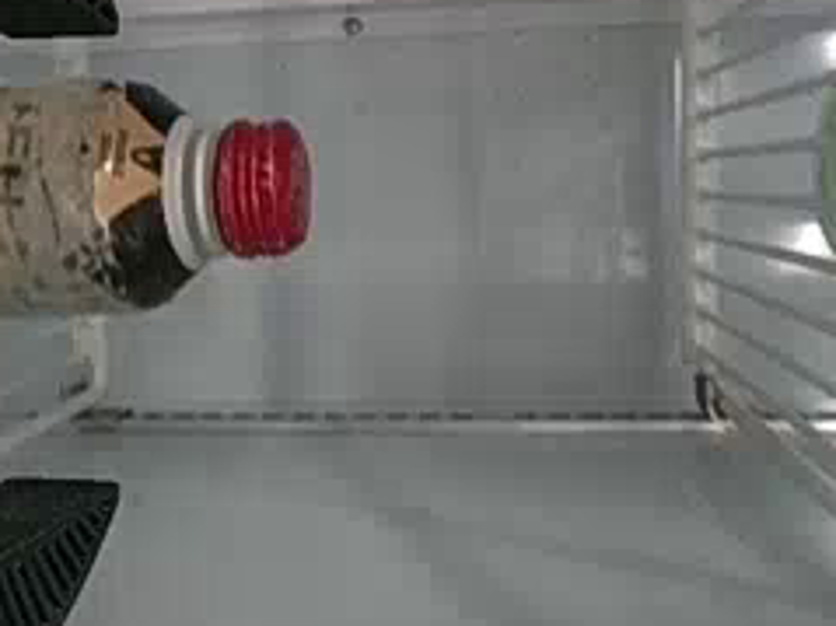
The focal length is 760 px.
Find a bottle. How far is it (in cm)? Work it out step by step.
Position in the image: (50, 197)
Edge pixels: (44, 89), (49, 313)
Apparent span = sqrt((49 - 44)^2 + (313 - 89)^2) = 224 px
Real span ≈ 5.8 cm
Depth = focal length * real span / apparent span = 760 * 5.8 / 224 = 19.7 cm
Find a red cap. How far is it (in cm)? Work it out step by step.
Position in the image: (260, 176)
Edge pixels: (262, 124), (262, 257)
Apparent span = 257 - 124 = 133 px
Real span ≈ 3.5 cm
Depth = focal length * real span / apparent span = 760 * 3.5 / 133 = 20.0 cm
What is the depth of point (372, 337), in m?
0.362
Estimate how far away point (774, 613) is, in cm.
18.3
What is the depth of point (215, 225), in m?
0.196
